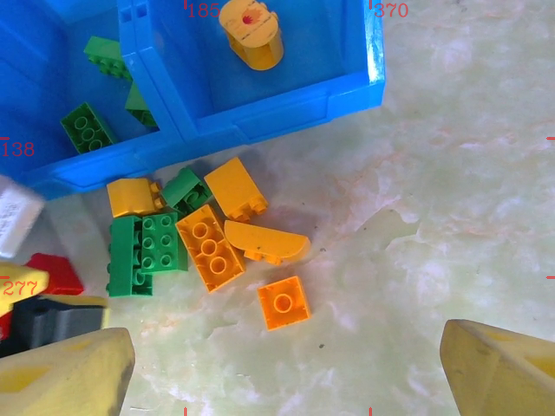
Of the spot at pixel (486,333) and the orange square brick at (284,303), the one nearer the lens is the spot at pixel (486,333).
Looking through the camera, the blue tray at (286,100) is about 24.6 cm away.
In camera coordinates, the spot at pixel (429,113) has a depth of 28.2 cm.
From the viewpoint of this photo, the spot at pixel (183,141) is 25.3 cm away.
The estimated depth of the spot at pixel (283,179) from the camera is 29.0 cm.
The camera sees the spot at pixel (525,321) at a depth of 23.1 cm.
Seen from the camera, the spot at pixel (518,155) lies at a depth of 26.0 cm.
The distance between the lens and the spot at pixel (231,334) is 26.4 cm.
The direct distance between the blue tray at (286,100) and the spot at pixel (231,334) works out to 18.4 cm.
